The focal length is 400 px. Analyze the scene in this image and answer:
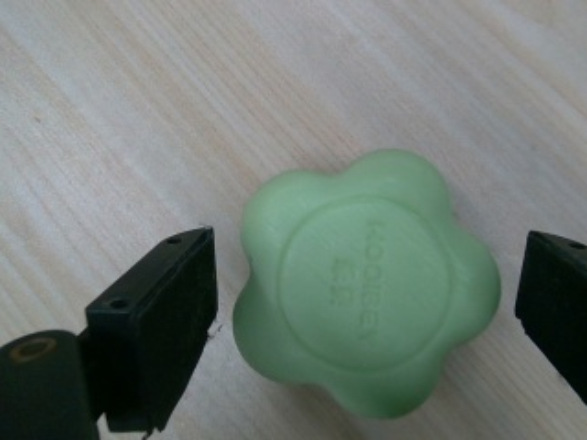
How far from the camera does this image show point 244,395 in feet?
0.410

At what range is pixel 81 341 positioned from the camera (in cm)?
6.6

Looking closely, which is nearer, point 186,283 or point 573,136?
point 186,283

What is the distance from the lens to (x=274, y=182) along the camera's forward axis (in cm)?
10.1

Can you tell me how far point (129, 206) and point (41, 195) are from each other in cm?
2.8

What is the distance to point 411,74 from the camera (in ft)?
0.406

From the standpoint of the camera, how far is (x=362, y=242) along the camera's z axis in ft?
0.299

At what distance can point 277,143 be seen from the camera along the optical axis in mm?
126

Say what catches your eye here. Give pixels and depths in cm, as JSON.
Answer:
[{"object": "flower-shaped soap", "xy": [365, 283], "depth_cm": 9.0}]

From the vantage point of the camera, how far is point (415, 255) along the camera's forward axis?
90 mm

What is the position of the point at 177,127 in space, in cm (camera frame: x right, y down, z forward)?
(-3.6, -2.9, 12.8)

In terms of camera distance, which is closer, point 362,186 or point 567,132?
point 362,186

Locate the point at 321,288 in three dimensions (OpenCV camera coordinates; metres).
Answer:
(0.007, 0.016, 0.090)

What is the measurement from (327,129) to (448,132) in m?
0.038

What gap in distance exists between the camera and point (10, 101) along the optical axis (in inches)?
5.21

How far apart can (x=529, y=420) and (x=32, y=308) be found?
0.159 m

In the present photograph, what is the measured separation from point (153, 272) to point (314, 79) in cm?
8.1
